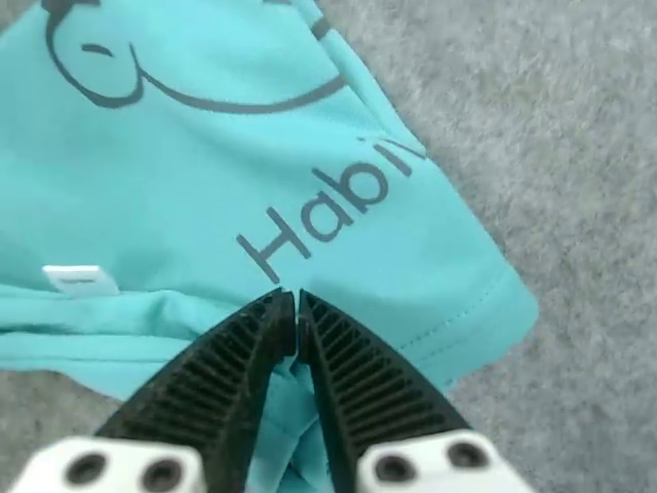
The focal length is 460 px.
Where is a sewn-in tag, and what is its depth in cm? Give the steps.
Pixel: (78, 281)
Opposite edges: (49, 281), (115, 282)
Size in pixels = sqrt((115 - 49)^2 + (282 - 281)^2) = 66 px
True size ≈ 2.1 cm
Depth = focal length * true size / size in pixels = 460 * 2.1 / 66 = 14.6 cm
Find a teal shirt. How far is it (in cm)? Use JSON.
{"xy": [206, 149], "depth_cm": 14.7}
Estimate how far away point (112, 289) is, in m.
0.15
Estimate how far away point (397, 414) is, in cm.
8.8
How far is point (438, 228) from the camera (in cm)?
14.9
